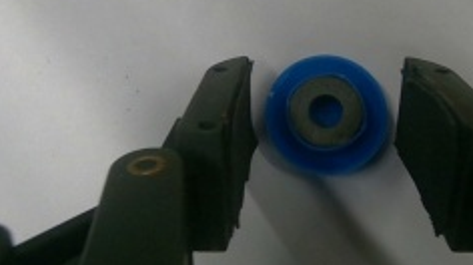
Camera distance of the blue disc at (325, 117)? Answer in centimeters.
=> I'd say 10.5 cm.
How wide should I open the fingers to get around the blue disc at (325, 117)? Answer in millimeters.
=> 29 mm
